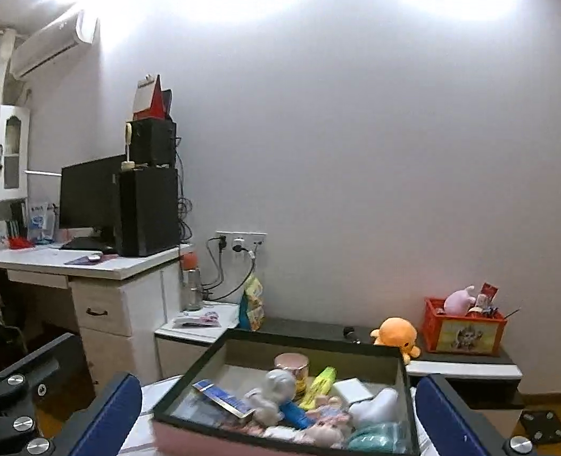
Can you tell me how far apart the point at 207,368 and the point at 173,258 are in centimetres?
101.8

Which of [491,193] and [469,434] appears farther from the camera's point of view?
[491,193]

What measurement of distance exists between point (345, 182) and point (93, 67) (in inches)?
65.42

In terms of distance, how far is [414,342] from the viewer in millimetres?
1196

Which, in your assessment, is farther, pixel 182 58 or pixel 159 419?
pixel 182 58

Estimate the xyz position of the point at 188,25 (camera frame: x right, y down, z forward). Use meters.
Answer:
(-0.468, -1.088, 1.447)

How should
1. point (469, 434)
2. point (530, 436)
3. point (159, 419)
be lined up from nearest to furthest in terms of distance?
point (469, 434)
point (159, 419)
point (530, 436)

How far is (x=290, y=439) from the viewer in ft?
0.932

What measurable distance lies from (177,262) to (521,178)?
1.578 m

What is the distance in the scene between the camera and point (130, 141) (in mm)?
1243

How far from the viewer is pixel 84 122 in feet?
5.470

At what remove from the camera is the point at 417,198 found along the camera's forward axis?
50.41 inches

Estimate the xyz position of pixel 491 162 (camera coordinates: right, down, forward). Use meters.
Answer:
(0.897, -0.320, 1.185)

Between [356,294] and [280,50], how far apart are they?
1.153m

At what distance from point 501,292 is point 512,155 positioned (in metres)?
0.612

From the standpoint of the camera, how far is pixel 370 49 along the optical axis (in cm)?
126.1

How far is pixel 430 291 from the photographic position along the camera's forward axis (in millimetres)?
1296

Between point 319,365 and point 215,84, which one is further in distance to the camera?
point 215,84

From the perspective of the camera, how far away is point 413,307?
1.319 meters

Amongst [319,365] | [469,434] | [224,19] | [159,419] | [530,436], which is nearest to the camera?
[469,434]

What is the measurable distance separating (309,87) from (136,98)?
0.753 metres

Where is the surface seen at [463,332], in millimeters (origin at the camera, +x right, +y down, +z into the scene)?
(709, 372, 1071)

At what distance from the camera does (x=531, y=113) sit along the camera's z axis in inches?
43.47
